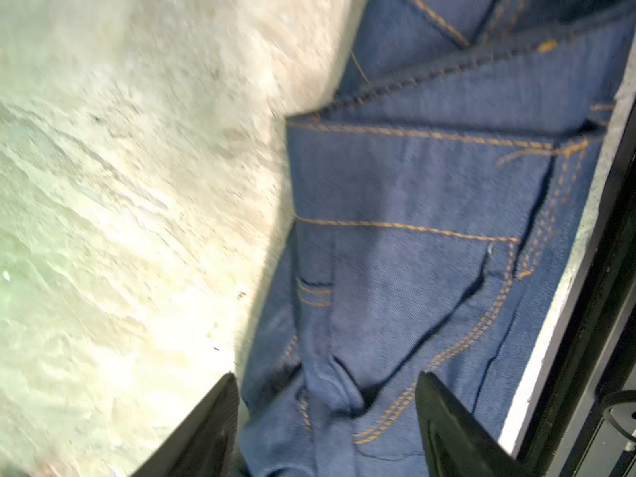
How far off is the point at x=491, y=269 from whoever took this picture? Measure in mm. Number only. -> 120
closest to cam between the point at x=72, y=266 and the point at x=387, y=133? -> point at x=387, y=133
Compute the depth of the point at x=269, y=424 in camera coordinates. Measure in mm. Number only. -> 179
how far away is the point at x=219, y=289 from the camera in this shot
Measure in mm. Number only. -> 211
